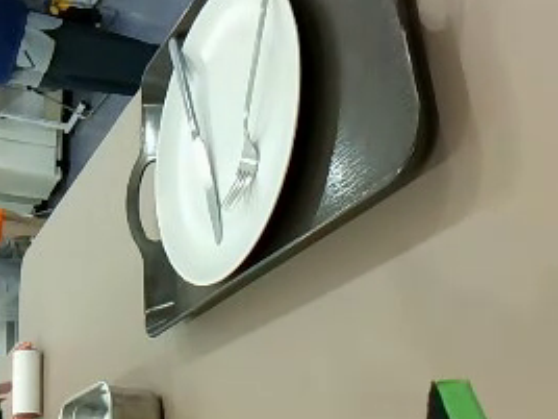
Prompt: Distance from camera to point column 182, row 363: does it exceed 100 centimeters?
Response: No.

